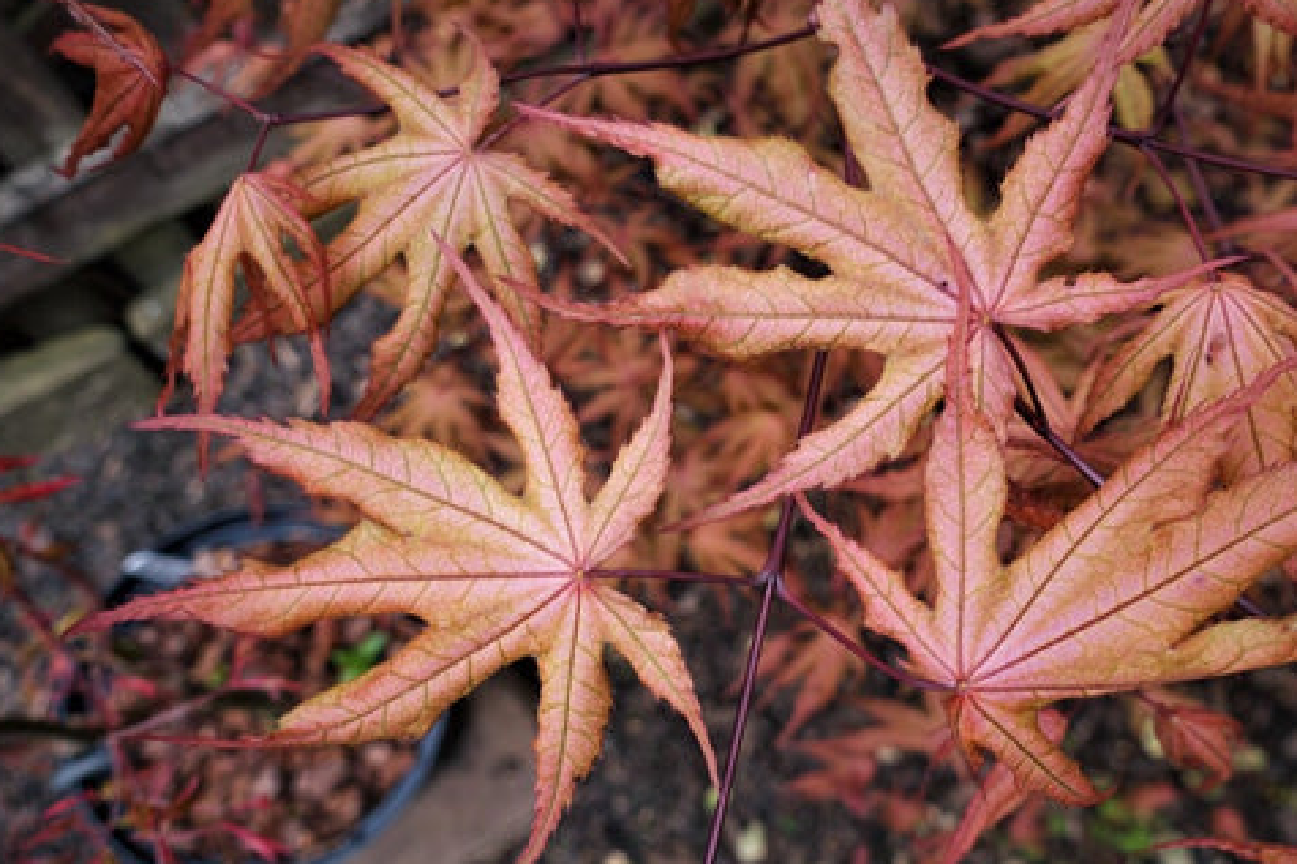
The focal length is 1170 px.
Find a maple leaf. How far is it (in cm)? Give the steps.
Position in the image: (461, 573)
Endpoints: (96, 617), (668, 628)
Size in the image = sqrt((668 - 96)^2 + (628 - 617)^2) = 572 px
Real size ≈ 8.5 cm
Depth = focal length * real size / size in the image = 1170 * 8.5 / 572 = 17.4 cm
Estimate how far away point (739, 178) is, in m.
0.170
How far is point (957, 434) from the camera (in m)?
0.160
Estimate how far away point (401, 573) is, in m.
0.173
